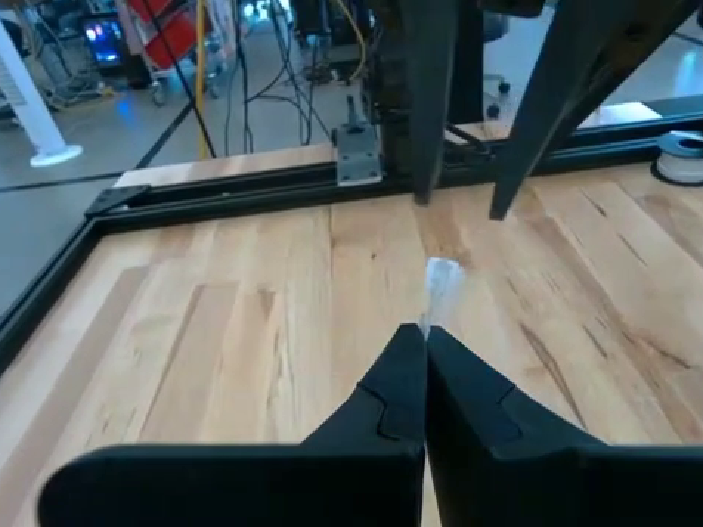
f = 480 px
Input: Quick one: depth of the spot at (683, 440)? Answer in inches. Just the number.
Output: 10.4
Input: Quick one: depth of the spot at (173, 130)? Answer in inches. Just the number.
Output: 123.2
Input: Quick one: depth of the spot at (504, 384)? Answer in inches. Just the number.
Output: 2.9
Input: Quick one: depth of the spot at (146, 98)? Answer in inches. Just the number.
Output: 151.7
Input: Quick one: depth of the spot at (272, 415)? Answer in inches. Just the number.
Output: 12.8
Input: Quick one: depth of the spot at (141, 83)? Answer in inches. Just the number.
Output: 151.0
